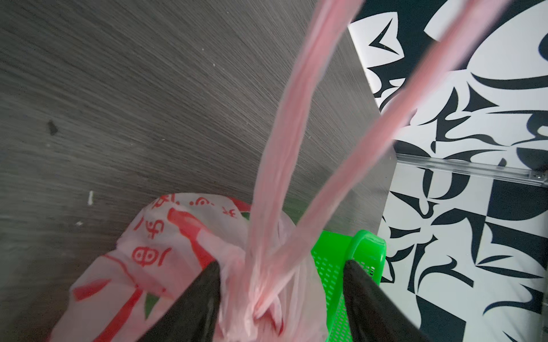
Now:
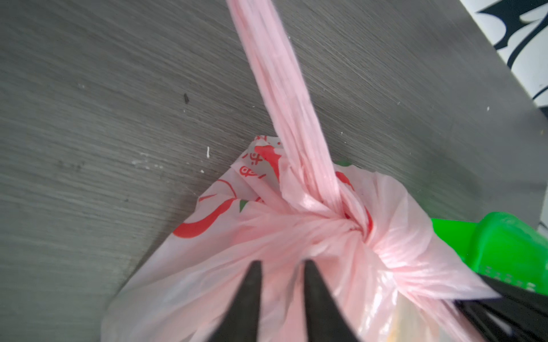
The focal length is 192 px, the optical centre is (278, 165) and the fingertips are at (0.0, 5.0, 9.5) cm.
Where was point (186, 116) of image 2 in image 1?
[52, 153]
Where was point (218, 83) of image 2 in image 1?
[112, 110]
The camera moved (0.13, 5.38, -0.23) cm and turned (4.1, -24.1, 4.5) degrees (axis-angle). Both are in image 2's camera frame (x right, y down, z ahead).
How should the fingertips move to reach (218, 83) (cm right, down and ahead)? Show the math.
Same point in image 1: (112, 110)
Lens distortion: small
Without the rotation = (112, 110) rotated by (-4.1, 24.1, -4.5) degrees = (219, 142)
Disparity in y = 142 - 83 = 59 px
Pixels from centre = 142 - 165 = -23 px
Depth = (focal length * move down - pixels from centre * move ahead) / disparity = (192 * 5.38 - (-23) * (-0.23)) / 59 = (1032.96 - 5.29) / 59 = 1027.67 / 59 = 17.4 cm
Right of the camera: about -5.4 cm
Down from the camera: about -6.9 cm
From the fingertips = (right, down, depth) - fingertips = (-5.4, -6.9, 17.4) - (0.0, 5.0, 9.5) = (-5.4, -11.9, 7.9) cm
Between the fingers? no
